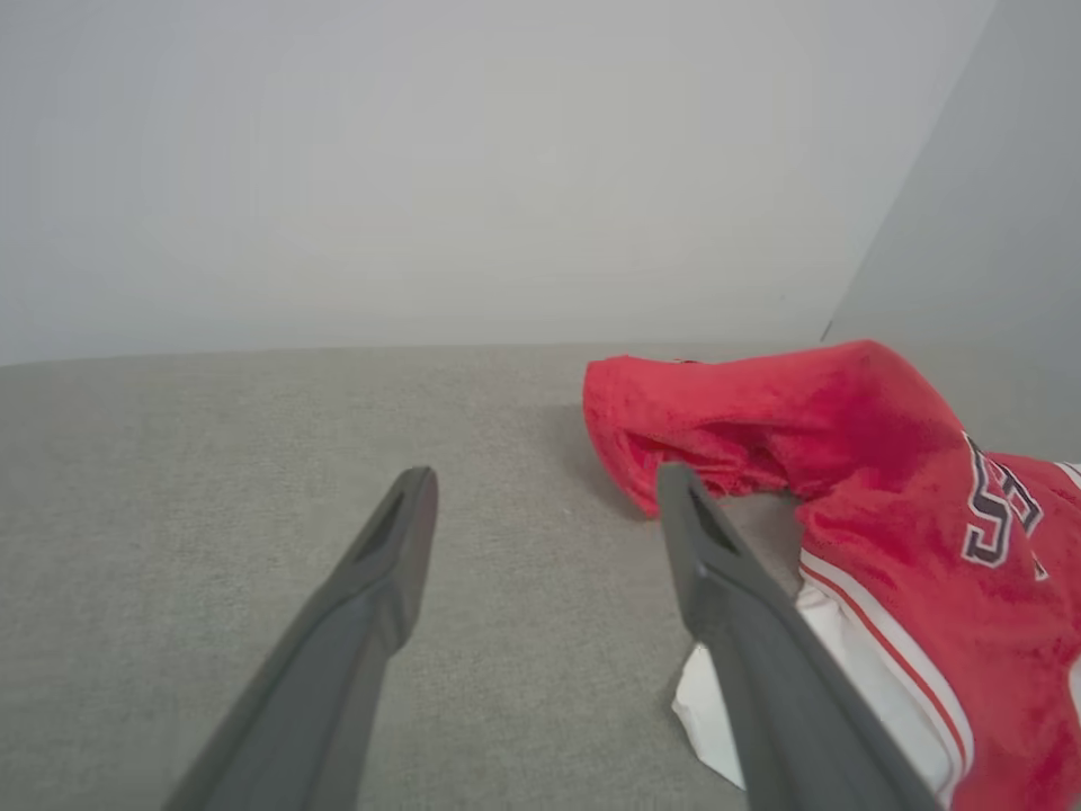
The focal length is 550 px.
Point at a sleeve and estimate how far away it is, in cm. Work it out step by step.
Location: (794, 420)
Opposite edges: (592, 440), (946, 404)
Span in the image = √((946 - 592)² + (440 - 404)²) = 356 px
Actual span ≈ 18.0 cm
Depth = focal length · actual span / span in the image = 550 · 18.0 / 356 = 27.8 cm
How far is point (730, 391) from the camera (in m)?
0.296
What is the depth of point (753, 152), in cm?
58.2
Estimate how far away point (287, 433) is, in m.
0.324
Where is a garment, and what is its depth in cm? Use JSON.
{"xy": [1029, 615], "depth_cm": 25.4}
